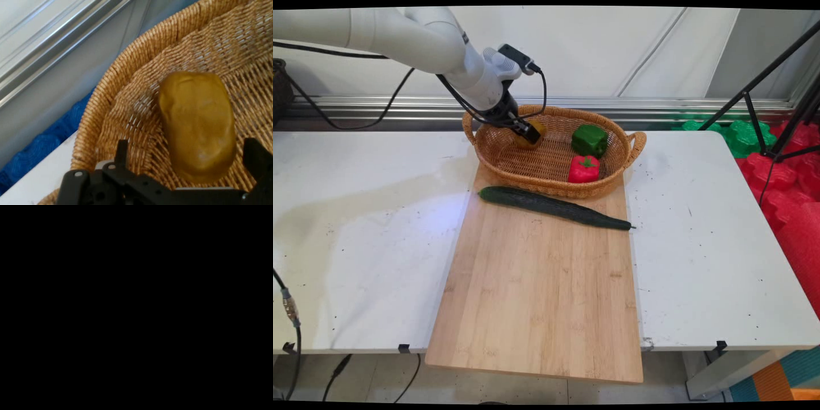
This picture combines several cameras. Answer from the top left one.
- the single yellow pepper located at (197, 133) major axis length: 0.08 m
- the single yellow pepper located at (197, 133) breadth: 0.05 m
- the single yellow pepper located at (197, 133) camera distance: 0.18 m
